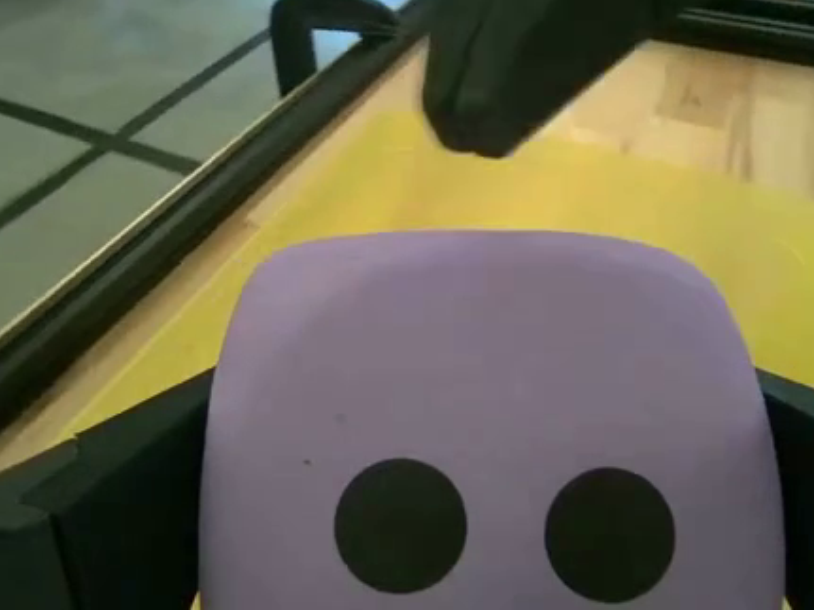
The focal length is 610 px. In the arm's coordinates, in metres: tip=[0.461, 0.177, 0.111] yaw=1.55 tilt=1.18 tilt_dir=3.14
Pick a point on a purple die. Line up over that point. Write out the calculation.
Purple die: pixel (480, 384)
Spot straight below the gripper: (483, 382)
Gap right in the picture: about -0.003 m
Gap up in the picture: about -0.020 m
Picture right, in the arm's axes = (cos(yaw), sin(yaw)) = (cos(1.55), sin(1.55)) = (0.021, 1.000)
Picture up, in the arm's axes = (-sin(yaw), cos(yaw)) = (-1.000, 0.021)
Move = gap right * picture right + gap up * picture up = -0.003 * (0.021, 1.000) + (-0.020) * (-1.000, 0.021) = (0.020, -0.003) m
Target = tip + move = (0.461, 0.177) + (0.020, -0.003) = (0.481, 0.174) m
Distance to move = sqrt(0.020^2 + (-0.003)^2) = 0.02022 m
Already lined up (within 0.02 m)? 0.02022 >= 0.02, so no
